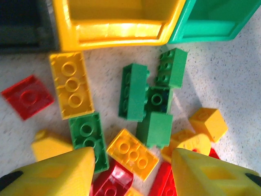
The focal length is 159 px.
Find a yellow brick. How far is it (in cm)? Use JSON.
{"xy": [132, 153], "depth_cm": 18.8}
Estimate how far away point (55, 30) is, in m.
0.131
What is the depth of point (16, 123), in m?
0.160
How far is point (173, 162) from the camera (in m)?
0.088
